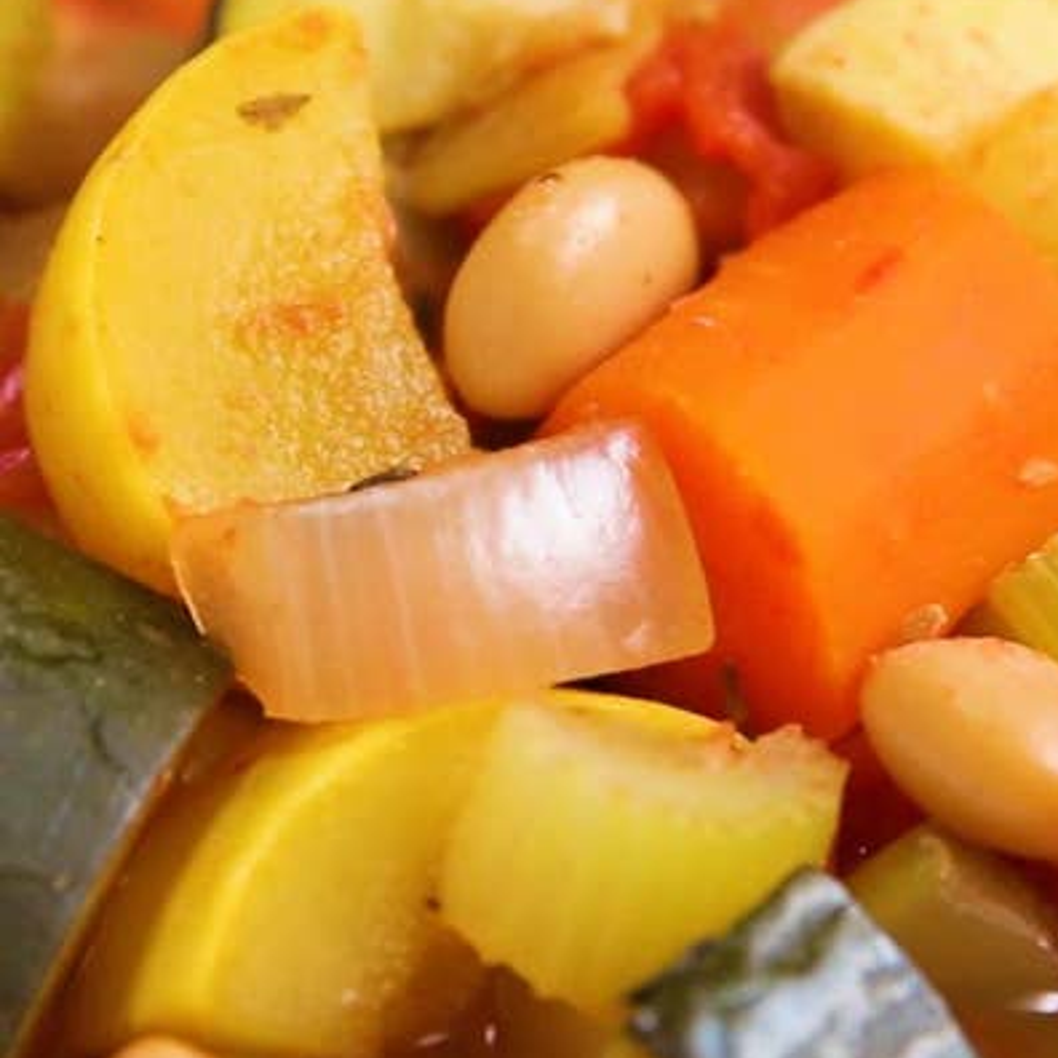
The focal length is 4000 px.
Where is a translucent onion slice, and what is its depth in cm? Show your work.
Location: (452, 581)
Opposite edges: (196, 618), (693, 549)
Size in the image = √((693 − 196)² + (618 − 549)²) = 502 px
Physical size ≈ 2.2 cm
Depth = focal length × physical size / size in the image = 4000 × 2.2 / 502 = 17.5 cm
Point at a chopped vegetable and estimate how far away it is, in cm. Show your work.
Location: (231, 305)
Opposite edges: (150, 583), (316, 12)
Size in the image = √((316 − 150)² + (583 − 12)²) = 595 px
Physical size ≈ 2.7 cm
Depth = focal length × physical size / size in the image = 4000 × 2.7 / 595 = 18.2 cm
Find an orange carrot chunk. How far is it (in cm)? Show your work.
Location: (864, 434)
Opposite edges: (703, 706), (992, 215)
Size in the image = √((992 − 703)² + (706 − 215)²) = 570 px
Physical size ≈ 2.6 cm
Depth = focal length × physical size / size in the image = 4000 × 2.6 / 570 = 18.2 cm
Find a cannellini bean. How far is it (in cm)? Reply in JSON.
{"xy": [1021, 752], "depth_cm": 17.2}
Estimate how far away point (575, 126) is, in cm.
19.7
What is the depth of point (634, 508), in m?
0.177
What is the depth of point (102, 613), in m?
0.174
